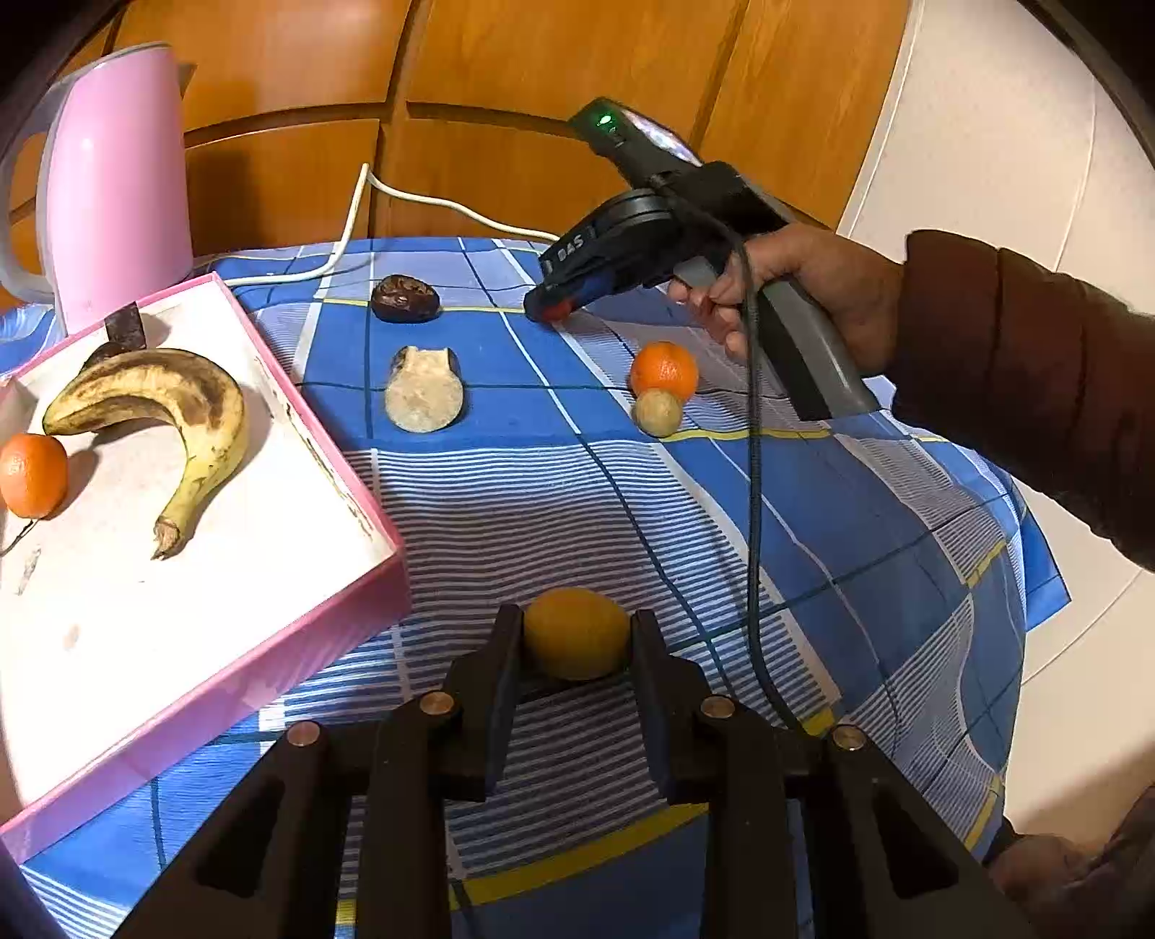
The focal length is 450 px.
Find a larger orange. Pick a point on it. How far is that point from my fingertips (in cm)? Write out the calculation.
Where the fingertips would meet: pixel (573, 619), depth ≈ 13.1 cm
Larger orange: pixel (663, 366), depth ≈ 22.5 cm
Ahead = object depth − fingertip depth = 22.5 − 13.1 = 9.4 cm
Right of the fingertips ≈ 4.8 cm
Down from the fingertips ≈ -10.8 cm
Distance = √(ahead² + right² + down²) = √(9.4² + 4.8² + (-10.8)²) = 15.1 cm
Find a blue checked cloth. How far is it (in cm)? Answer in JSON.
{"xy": [908, 568], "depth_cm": 19.5}
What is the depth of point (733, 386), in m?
0.303
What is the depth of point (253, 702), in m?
0.079
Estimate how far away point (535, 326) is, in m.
0.292
